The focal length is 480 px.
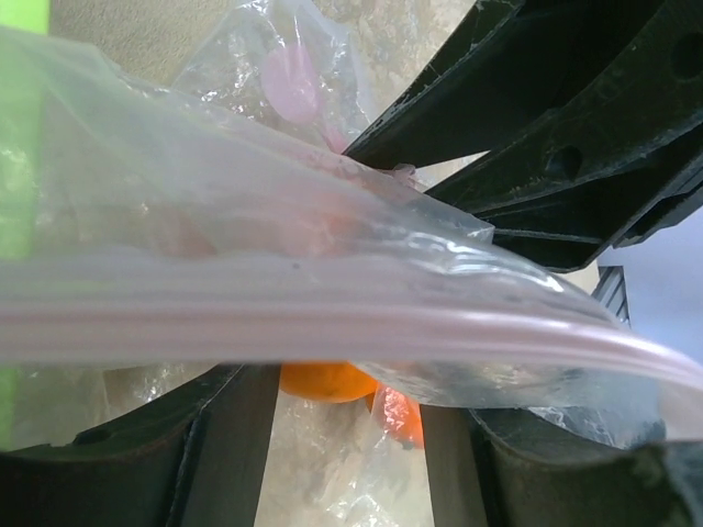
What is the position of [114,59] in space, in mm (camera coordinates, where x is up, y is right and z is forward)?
(68, -79, 161)

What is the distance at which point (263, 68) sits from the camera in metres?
0.203

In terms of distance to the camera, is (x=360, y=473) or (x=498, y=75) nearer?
(x=498, y=75)

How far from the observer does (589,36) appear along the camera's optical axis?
132 mm

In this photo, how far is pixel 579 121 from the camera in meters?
0.105

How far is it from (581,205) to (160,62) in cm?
15.2

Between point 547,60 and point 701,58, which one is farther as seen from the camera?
point 547,60

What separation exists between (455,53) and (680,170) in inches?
2.77

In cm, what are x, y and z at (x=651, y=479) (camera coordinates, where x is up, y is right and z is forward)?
(-1.5, 2.1, 3.1)

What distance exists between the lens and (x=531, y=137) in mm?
115

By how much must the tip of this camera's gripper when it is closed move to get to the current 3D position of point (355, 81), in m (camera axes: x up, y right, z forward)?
(0.118, 0.003, 0.095)

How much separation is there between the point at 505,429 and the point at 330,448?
6.70 inches

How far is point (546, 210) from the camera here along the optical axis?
0.462 feet

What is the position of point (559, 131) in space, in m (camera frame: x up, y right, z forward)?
(0.031, 0.049, 0.109)

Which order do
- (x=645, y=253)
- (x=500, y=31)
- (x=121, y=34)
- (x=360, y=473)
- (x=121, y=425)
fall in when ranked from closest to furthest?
1. (x=121, y=425)
2. (x=500, y=31)
3. (x=121, y=34)
4. (x=360, y=473)
5. (x=645, y=253)

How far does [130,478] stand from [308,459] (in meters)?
0.176

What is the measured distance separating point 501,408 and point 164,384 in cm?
12.5

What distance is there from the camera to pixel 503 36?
0.423 ft

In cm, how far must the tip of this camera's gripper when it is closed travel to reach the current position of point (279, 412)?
7.7

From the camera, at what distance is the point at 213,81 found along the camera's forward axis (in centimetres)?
18.6

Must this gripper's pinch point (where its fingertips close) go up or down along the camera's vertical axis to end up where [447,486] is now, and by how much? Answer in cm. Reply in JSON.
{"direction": "down", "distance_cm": 1.8}

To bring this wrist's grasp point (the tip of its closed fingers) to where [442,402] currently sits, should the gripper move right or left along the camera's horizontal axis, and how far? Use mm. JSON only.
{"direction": "right", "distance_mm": 20}

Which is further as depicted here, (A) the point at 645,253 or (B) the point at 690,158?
(A) the point at 645,253

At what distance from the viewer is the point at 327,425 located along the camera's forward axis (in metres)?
0.228

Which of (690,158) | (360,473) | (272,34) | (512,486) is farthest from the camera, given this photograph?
(360,473)

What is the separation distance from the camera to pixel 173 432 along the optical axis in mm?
75
